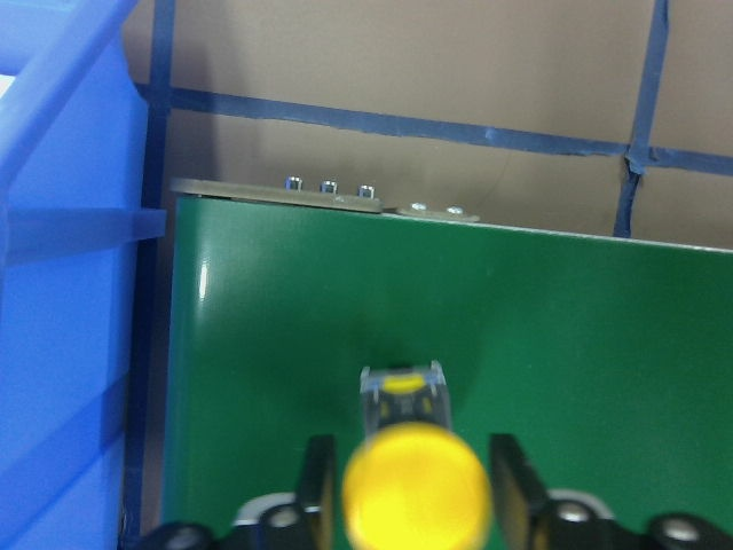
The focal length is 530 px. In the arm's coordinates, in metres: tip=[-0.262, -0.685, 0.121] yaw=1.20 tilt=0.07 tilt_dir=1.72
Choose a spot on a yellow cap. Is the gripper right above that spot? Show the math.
Yellow cap: at (418, 487)
Where the gripper would land: (410, 467)
Gap right in the picture ≈ 0.000 m
Gap up in the picture ≈ 0.000 m
Picture right, in the arm's axes = (cos(yaw), sin(yaw)) = (cos(1.20), sin(1.20)) = (0.362, 0.932)
Picture up, in the arm's axes = (-sin(yaw), cos(yaw)) = (-0.932, 0.362)
Move = gap right × picture right + gap up × picture up = 0.000 × (0.362, 0.932) + 0.000 × (-0.932, 0.362) = (0.000, 0.000) m
Goal = tip + move = (-0.262, -0.685) + (0.000, 0.000) = (-0.262, -0.685) m
Distance to move = √(0.000² + 0.000²) = 0.000 m
Lined up (within 0.02 m)? 0.000 < 0.02, so yes
